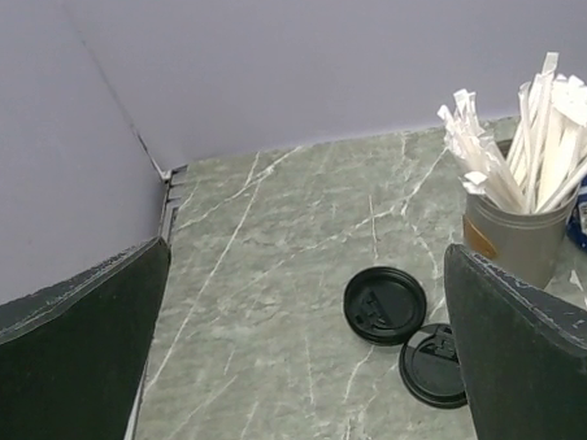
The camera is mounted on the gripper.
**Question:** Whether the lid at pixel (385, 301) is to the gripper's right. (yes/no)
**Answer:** Yes.

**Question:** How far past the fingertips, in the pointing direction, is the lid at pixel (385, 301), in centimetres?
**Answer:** 19.2

